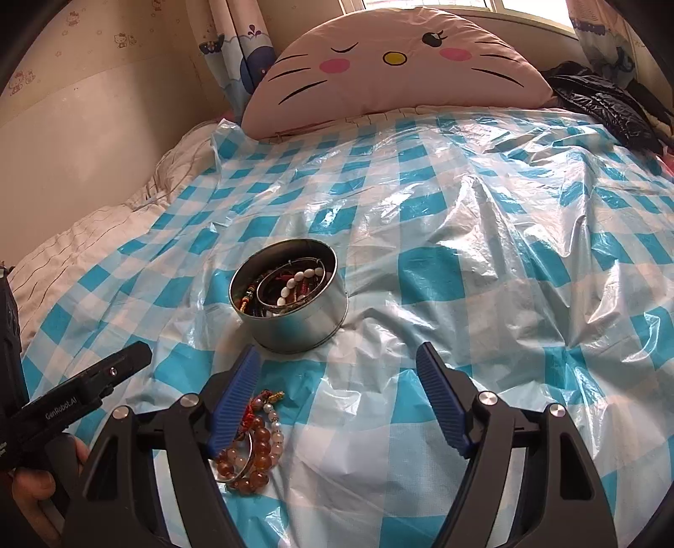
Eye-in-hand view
(1) The spot at pixel 493,320 vs the spot at pixel 550,197, which is nearer the lens? Reply in plain English.
Solution: I'd say the spot at pixel 493,320.
(2) Find the distance between the spot at pixel 255,216 and the camera. Reply in plain English.
Solution: 15.1 inches from the camera.
(3) Which is at a greater distance from the camera, the spot at pixel 205,390 or the spot at pixel 273,167? Reply in plain English.
Solution: Farther: the spot at pixel 273,167
(4) What's the range from the camera to the spot at pixel 207,99? Reply in plain English.
Solution: Depth: 36.6 inches.
